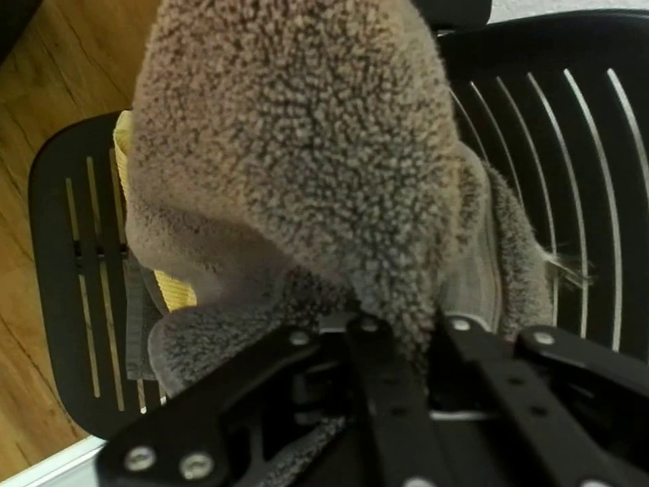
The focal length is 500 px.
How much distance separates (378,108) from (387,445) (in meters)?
0.077

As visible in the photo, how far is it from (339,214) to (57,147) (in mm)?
537

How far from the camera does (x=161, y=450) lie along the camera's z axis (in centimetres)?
8.3

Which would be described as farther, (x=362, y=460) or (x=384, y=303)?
(x=384, y=303)

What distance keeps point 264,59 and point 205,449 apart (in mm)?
87

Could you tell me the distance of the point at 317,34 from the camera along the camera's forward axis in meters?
0.116

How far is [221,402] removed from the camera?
0.096 m

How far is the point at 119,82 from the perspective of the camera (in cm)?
95.7

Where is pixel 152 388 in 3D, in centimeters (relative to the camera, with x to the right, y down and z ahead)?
(-21.3, 17.9, 60.1)

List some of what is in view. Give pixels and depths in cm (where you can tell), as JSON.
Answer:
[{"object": "towel", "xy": [299, 128], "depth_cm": 12.2}, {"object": "backrest", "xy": [643, 176]}]

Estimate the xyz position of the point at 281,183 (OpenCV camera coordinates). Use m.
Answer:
(-0.011, -0.015, 0.127)

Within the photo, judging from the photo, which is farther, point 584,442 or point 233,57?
point 233,57

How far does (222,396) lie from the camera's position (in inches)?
3.85

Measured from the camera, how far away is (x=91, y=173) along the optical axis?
559 mm

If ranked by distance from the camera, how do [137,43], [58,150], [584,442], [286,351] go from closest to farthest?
[584,442], [286,351], [58,150], [137,43]

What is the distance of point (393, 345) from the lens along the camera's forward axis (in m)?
0.116

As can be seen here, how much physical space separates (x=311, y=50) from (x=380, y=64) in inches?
0.65

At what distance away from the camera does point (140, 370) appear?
58.1 cm
